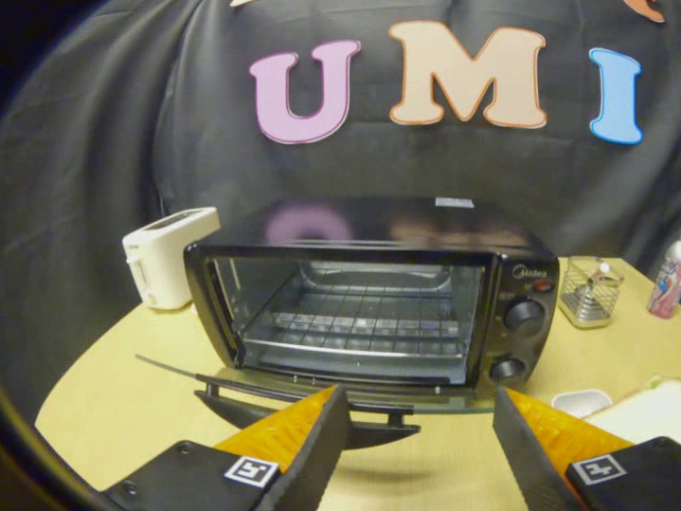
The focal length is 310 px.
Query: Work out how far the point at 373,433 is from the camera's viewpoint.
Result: 16.2 centimeters
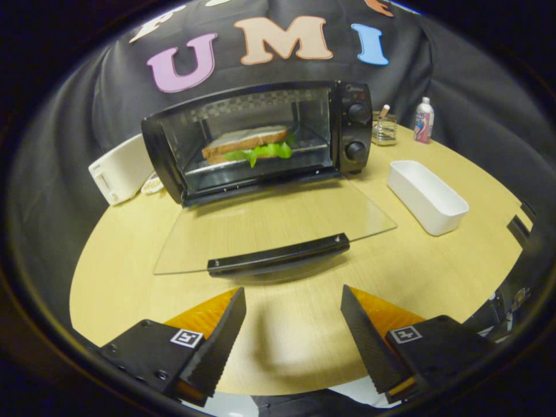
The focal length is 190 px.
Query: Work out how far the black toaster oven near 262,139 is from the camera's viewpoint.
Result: 26.5 centimeters
